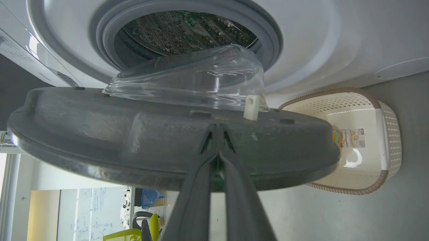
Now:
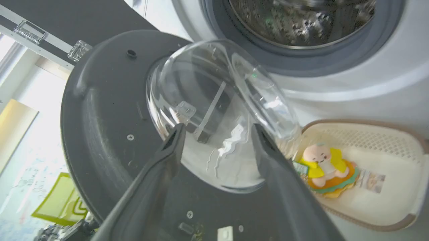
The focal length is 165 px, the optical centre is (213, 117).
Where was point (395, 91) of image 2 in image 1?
[327, 62]
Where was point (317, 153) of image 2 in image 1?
hidden
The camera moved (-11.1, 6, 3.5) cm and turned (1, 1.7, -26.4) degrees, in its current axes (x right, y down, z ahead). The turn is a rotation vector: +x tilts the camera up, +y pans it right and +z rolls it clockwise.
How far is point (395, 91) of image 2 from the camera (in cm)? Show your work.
Same point in image 1: (327, 62)
Lens distortion: too large to triangulate
Depth by eye ~ 31.2 cm
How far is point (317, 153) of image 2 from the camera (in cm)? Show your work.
Same point in image 1: hidden, so can't triangulate
Depth by eye ~ 46.5 cm
